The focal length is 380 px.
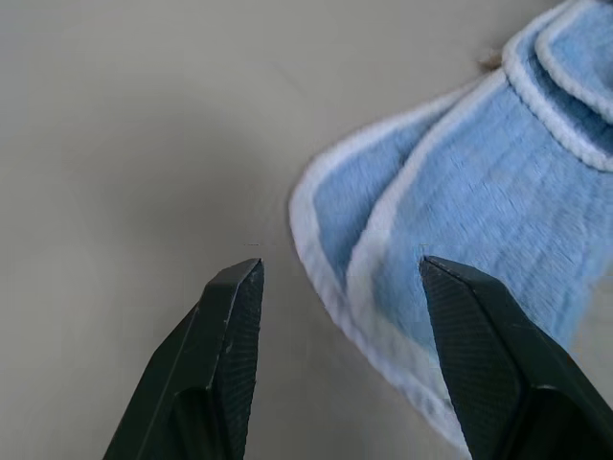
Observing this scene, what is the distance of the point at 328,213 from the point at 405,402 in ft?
0.219

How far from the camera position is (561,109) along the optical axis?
0.166 meters

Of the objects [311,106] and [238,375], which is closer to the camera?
[238,375]

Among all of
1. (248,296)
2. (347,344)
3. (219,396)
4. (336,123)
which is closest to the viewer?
(219,396)

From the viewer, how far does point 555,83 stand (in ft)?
0.563

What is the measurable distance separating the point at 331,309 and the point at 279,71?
0.111 metres

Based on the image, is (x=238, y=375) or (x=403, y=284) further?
(x=403, y=284)

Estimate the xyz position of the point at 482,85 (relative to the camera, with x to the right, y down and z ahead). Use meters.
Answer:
(0.082, -0.069, 0.176)

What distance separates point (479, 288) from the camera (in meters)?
0.075

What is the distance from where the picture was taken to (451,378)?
3.25 inches

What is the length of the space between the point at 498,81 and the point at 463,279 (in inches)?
5.43

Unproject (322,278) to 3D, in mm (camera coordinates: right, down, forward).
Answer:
(5, 15, 125)

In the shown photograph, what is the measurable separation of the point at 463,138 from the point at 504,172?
22mm

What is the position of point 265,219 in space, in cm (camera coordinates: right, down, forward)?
(-1.4, -0.4, 13.4)

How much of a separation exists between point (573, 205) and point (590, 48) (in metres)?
0.091

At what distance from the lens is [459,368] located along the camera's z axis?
7.9 centimetres

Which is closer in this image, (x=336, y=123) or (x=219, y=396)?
(x=219, y=396)

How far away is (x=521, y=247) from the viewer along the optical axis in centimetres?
13.5

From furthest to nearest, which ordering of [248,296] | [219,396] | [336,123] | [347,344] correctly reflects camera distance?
[336,123], [347,344], [248,296], [219,396]

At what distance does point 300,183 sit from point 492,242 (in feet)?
0.240

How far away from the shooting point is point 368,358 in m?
0.113

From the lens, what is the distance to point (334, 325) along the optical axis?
117 millimetres

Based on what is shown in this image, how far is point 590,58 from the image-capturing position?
17.7 cm
